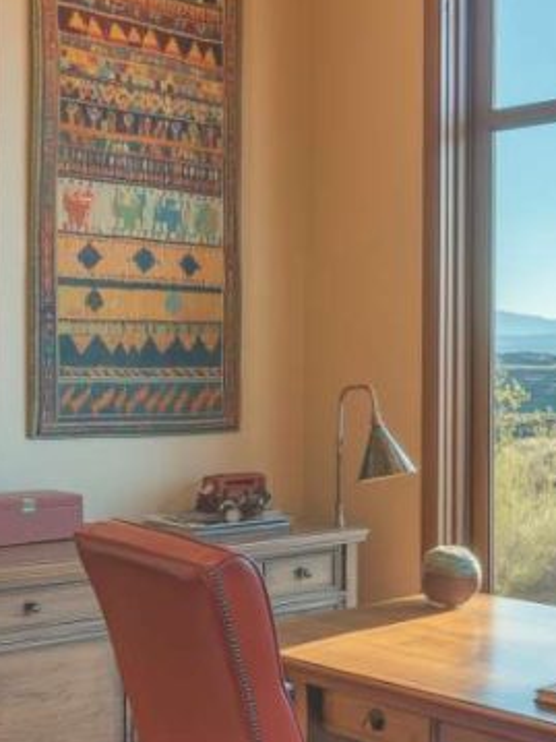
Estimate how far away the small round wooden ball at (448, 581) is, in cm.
290.6
